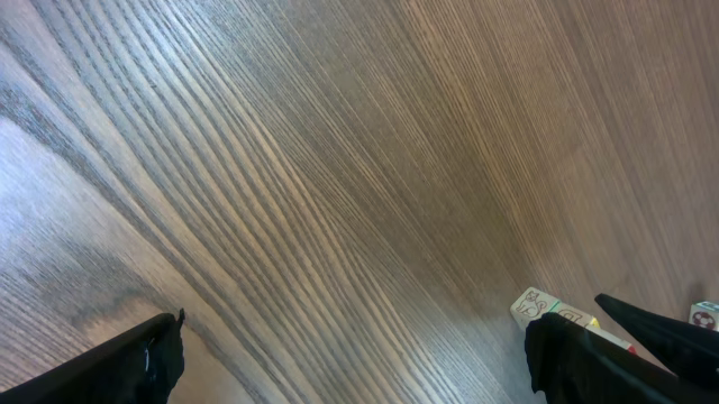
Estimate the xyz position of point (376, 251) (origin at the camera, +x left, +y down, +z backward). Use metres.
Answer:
(-0.012, 0.035, -0.261)

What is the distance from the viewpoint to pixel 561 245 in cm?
33.1

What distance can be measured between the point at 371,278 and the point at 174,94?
0.559 feet

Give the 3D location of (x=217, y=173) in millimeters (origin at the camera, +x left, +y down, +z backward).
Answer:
(84, -17, -213)

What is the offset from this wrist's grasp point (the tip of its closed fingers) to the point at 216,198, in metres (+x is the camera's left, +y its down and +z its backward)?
(0.084, -0.037, -0.120)

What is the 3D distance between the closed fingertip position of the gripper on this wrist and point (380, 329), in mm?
188

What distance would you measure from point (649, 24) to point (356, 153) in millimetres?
308

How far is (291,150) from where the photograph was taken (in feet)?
0.745

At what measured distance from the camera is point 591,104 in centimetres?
31.8

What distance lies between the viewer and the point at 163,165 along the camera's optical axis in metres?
0.202

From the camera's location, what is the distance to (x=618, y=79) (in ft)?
1.067

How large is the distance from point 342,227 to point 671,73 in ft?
1.184

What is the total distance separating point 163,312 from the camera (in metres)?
0.218

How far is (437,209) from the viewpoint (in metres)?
0.274

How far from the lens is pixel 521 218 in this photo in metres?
0.308

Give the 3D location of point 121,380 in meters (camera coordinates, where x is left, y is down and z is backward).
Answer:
(0.049, 0.036, -0.074)

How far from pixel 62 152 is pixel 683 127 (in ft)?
1.717

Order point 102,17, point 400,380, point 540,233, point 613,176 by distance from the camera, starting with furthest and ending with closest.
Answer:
point 613,176 → point 540,233 → point 400,380 → point 102,17

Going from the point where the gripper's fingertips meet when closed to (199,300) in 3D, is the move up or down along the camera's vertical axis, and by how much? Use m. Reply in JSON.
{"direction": "down", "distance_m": 0.025}

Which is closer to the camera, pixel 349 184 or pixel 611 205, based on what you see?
pixel 349 184

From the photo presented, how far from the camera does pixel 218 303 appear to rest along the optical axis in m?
0.226

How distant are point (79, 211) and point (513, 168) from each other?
295mm

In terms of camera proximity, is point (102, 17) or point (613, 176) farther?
point (613, 176)

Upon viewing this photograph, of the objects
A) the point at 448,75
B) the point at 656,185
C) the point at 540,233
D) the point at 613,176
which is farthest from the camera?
the point at 656,185

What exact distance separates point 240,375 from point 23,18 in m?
0.226

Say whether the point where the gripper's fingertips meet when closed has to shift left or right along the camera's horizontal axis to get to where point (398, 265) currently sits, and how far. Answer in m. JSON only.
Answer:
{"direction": "right", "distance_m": 0.029}

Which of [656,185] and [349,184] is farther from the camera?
[656,185]
